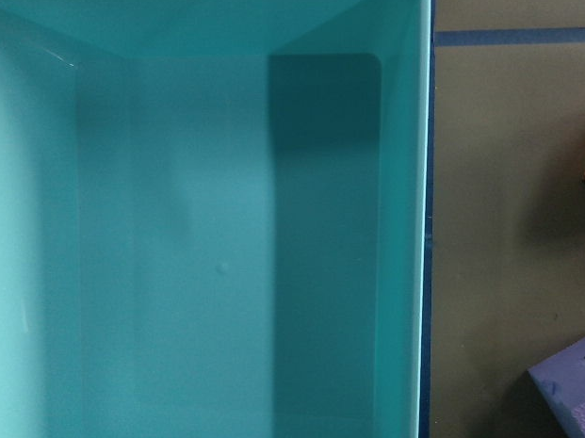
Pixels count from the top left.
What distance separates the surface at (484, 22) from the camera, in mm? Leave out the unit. 294
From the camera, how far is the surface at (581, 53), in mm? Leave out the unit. 289
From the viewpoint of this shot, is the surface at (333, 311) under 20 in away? Yes.
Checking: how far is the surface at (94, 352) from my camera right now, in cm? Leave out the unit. 33.4
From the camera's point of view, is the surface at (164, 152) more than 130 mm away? Yes.
